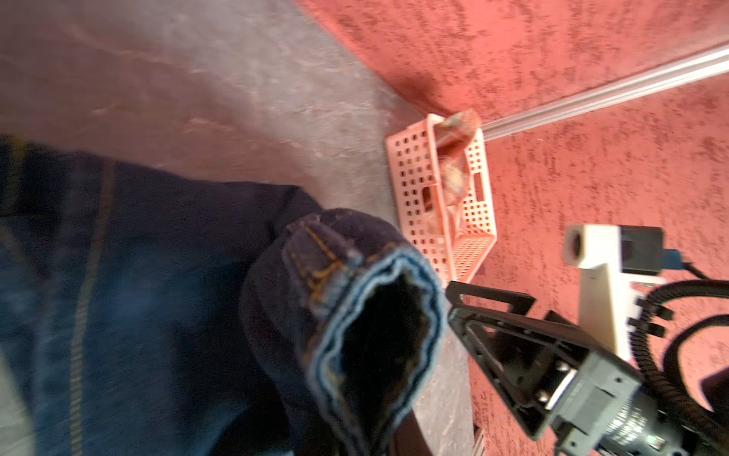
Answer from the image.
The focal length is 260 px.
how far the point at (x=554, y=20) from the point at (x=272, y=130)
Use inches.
16.5 inches
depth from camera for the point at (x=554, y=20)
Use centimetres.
36.0 centimetres
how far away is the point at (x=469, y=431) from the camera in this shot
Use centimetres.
59.6 centimetres
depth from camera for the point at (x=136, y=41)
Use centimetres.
17.2 centimetres
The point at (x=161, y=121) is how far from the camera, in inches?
7.1 inches
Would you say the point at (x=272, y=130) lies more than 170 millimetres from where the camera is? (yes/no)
yes
